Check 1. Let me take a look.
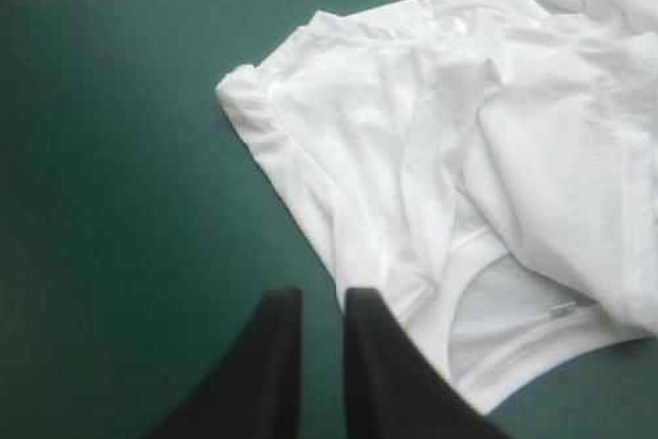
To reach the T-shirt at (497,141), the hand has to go right.
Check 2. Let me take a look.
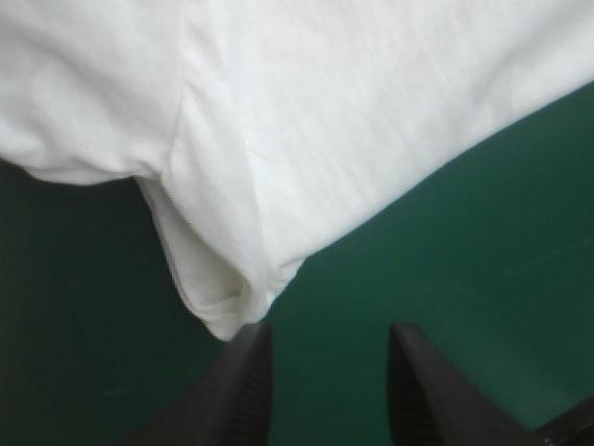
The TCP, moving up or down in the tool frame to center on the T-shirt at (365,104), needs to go 4.8 centimetres up.
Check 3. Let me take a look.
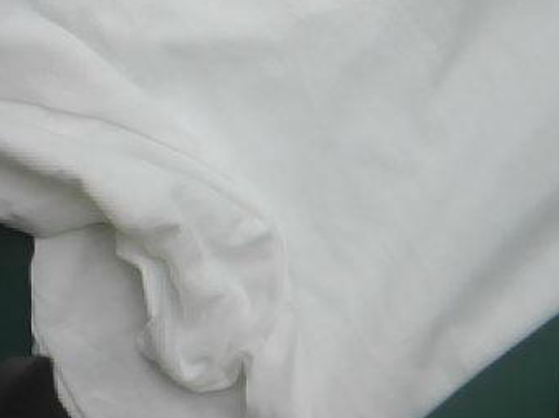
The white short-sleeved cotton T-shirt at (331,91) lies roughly 24.5 centimetres from the fingertips.
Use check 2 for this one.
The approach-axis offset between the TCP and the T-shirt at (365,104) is 8.0 centimetres.
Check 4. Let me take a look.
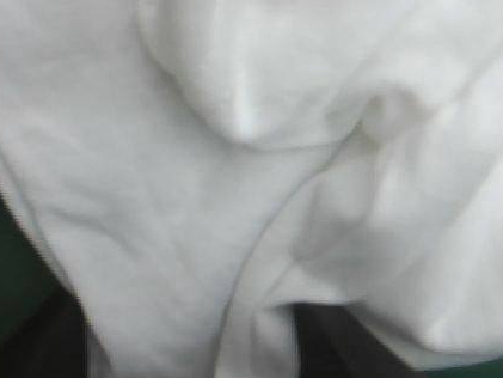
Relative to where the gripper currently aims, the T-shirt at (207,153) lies 0.1 centimetres to the right and 3.8 centimetres up.
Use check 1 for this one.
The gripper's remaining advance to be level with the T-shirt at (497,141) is 31.3 centimetres.
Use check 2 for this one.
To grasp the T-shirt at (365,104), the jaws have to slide right.
